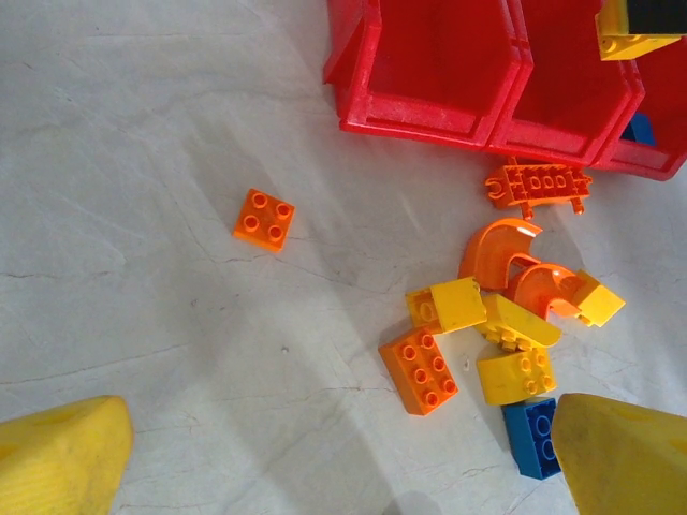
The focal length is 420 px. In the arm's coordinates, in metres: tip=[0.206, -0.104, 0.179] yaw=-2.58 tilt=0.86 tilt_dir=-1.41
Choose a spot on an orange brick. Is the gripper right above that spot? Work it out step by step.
Orange brick: pixel (413, 359)
Spot straight below the gripper: (219, 405)
Error right in the image ≈ 0.114 m
Error up in the image ≈ 0.026 m
Image right, in the arm's axes = (cos(yaw), sin(yaw)) = (cos(-2.58), sin(-2.58)) = (-0.846, -0.533)
Image up, in the arm's axes = (-sin(yaw), cos(yaw)) = (0.533, -0.846)
Move = error right × image right + error up × image up = 0.114 × (-0.846, -0.533) + 0.026 × (0.533, -0.846) = (-0.083, -0.083) m
Goal = tip + move = (0.206, -0.104) + (-0.083, -0.083) = (0.123, -0.187) m
Length of the move = √((-0.083)² + (-0.083)²) = 0.117 m
Lined up (within 0.02 m)? 0.117 ≥ 0.02, so no
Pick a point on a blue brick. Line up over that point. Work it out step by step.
Blue brick: pixel (530, 417)
Spot straight below the gripper: (219, 405)
Error right in the image ≈ 0.210 m
Error up in the image ≈ -0.012 m
Image right, in the arm's axes = (cos(yaw), sin(yaw)) = (cos(-2.58), sin(-2.58)) = (-0.846, -0.533)
Image up, in the arm's axes = (-sin(yaw), cos(yaw)) = (0.533, -0.846)
Move = error right × image right + error up × image up = 0.210 × (-0.846, -0.533) + (-0.012) × (0.533, -0.846) = (-0.184, -0.102) m
Goal = tip + move = (0.206, -0.104) + (-0.184, -0.102) = (0.022, -0.206) m
Length of the move = √((-0.184)² + (-0.102)²) = 0.210 m
Lined up already (within 0.02 m)? 0.210 ≥ 0.02, so no
